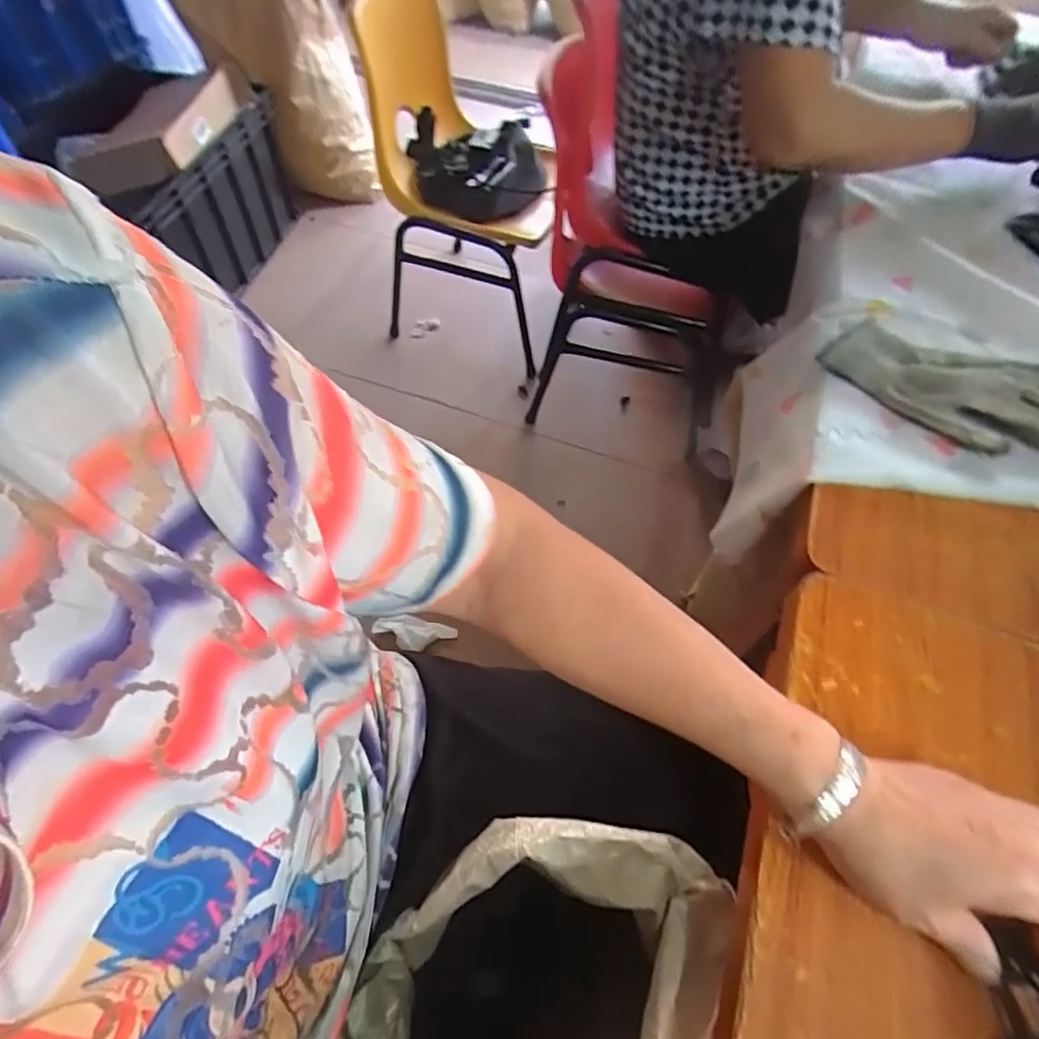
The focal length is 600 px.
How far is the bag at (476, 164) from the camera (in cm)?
119.0
